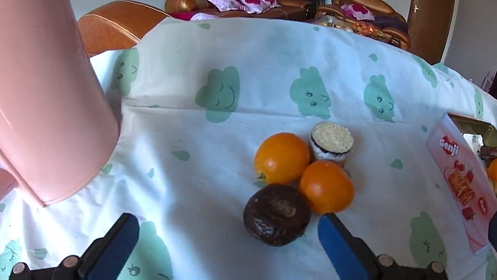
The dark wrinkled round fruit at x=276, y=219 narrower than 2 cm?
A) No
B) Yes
A
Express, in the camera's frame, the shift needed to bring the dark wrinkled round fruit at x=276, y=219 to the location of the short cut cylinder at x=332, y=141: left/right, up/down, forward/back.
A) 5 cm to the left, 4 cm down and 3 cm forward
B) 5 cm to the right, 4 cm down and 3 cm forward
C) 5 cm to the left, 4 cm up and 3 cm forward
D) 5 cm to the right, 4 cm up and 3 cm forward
D
